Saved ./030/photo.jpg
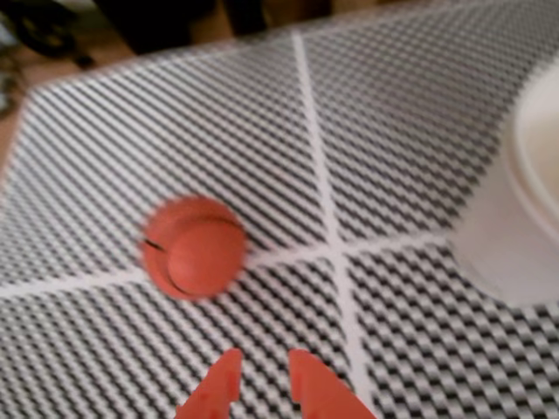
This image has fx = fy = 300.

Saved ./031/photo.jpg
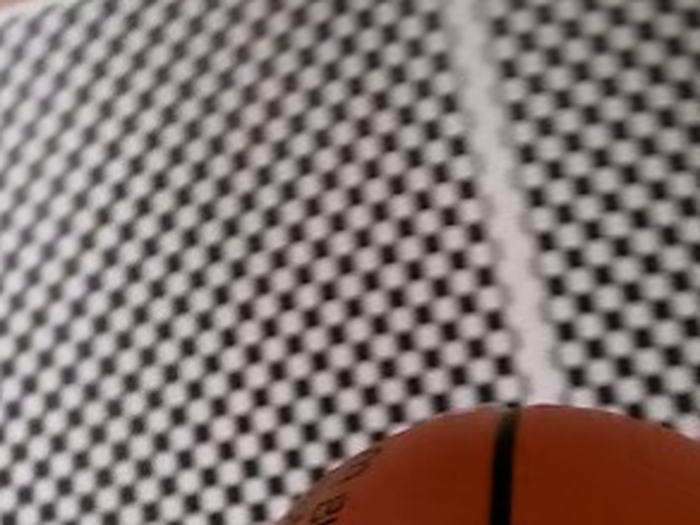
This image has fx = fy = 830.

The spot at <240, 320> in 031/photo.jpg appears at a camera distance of 0.26m.
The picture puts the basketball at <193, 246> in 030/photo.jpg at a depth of 0.15m.
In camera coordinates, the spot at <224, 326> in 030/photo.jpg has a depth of 0.19m.
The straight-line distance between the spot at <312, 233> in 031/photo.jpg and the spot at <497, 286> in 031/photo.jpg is 0.06m.
